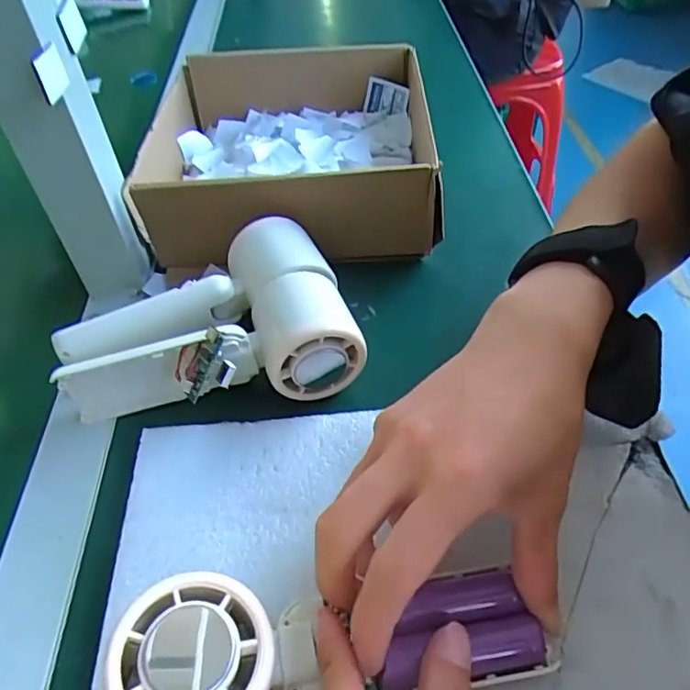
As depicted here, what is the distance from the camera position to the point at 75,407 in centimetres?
34.0

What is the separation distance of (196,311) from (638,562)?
265 mm

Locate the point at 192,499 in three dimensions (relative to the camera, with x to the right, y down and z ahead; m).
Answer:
(-0.077, 0.078, 0.292)

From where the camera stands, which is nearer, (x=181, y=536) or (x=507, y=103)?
(x=181, y=536)

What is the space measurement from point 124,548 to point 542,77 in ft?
4.632

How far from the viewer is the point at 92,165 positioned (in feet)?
1.115

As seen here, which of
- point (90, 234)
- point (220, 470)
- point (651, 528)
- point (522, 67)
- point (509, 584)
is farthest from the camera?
point (522, 67)

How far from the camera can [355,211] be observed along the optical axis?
38.8 centimetres

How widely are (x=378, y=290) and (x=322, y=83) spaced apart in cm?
25.3

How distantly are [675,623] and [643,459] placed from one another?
8.2 cm

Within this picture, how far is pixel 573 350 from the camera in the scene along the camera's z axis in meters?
0.241

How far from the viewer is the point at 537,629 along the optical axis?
22.9cm

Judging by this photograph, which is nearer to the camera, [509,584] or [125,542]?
[509,584]

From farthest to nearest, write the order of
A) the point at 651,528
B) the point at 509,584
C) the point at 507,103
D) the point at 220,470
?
the point at 507,103 → the point at 220,470 → the point at 651,528 → the point at 509,584

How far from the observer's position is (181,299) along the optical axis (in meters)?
0.344

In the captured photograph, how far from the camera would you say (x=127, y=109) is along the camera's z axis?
3.350 ft

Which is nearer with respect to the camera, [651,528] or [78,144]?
[651,528]

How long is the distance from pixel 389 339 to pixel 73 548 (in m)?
0.215

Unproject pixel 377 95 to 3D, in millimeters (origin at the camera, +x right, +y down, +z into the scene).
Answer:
(29, -221, 514)

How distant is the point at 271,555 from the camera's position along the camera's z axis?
0.892 ft

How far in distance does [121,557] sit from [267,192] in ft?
0.751

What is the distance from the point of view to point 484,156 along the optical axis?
1.578 feet

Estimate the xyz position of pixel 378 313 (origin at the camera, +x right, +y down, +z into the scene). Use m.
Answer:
(0.023, -0.021, 0.391)
